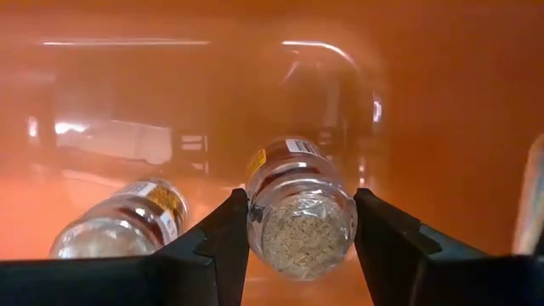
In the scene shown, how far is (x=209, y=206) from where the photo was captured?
0.504 ft

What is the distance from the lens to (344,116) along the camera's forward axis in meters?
0.150

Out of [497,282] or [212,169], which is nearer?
[497,282]

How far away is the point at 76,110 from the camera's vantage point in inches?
5.60

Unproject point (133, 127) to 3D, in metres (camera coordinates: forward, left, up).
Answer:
(0.145, 0.077, 0.014)

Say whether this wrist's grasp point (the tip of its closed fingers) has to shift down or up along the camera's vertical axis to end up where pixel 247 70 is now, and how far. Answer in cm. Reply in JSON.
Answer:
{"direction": "up", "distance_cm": 6.1}

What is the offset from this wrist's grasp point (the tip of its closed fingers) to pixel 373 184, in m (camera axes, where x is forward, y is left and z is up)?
(0.049, -0.045, 0.000)

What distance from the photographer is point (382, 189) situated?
6.14 inches

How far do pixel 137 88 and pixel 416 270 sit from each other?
0.144 m

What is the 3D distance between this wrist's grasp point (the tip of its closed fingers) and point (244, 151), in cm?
5.3

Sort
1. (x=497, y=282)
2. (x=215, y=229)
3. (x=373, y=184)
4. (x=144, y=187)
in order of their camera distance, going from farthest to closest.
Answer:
(x=373, y=184) > (x=144, y=187) > (x=215, y=229) > (x=497, y=282)

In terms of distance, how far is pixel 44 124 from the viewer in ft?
0.466

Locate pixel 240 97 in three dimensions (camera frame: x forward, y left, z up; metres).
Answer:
(0.145, 0.020, 0.029)

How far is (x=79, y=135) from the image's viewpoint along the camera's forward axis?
0.143 m

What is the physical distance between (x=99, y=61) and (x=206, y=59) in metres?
0.054

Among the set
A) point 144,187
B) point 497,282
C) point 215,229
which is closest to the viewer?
point 497,282

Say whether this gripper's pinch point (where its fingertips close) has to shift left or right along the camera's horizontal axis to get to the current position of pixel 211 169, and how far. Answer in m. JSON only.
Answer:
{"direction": "left", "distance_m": 0.047}

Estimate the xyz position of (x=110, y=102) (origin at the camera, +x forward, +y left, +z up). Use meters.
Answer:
(0.142, 0.087, 0.027)

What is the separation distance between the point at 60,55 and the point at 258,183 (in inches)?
4.79

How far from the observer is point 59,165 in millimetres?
146

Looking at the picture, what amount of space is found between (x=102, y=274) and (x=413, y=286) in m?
0.062

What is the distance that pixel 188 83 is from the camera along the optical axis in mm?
141

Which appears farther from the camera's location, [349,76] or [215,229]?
[349,76]

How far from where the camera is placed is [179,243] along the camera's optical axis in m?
0.064

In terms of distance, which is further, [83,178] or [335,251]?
[83,178]

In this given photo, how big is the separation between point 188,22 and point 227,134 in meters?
0.059

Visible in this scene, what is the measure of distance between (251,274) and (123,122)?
0.368ft
